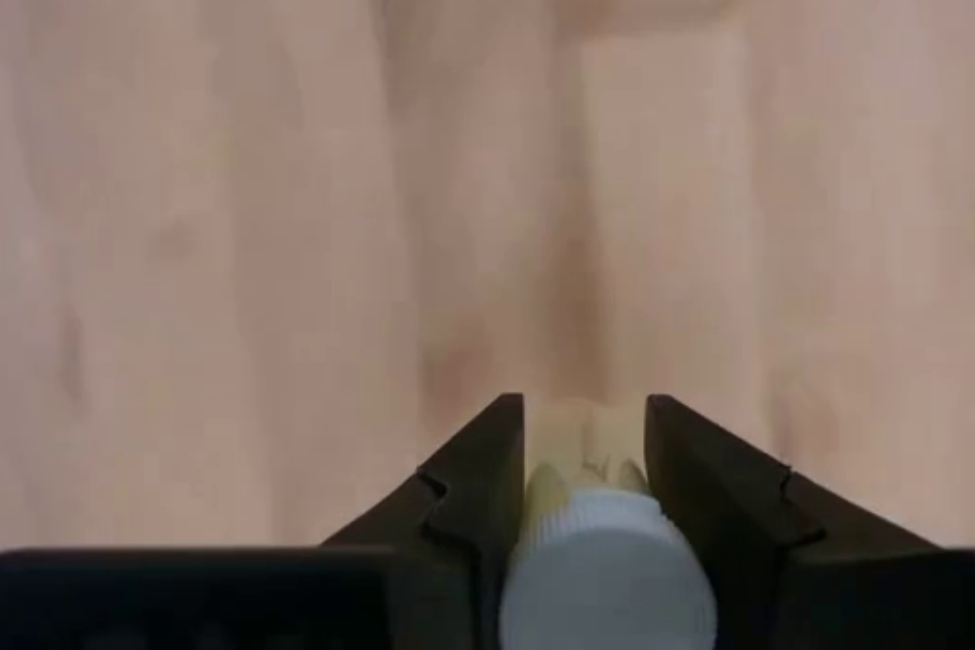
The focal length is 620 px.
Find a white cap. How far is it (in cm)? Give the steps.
Location: (606, 586)
Edges: (512, 568), (699, 568)
Size in the image = 699 − 512 = 187 px
Real size ≈ 2.2 cm
Distance = focal length × real size / size in the image = 620 × 2.2 / 187 = 7.3 cm
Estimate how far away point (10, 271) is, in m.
0.165
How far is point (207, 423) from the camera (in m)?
0.169
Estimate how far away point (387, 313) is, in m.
0.166
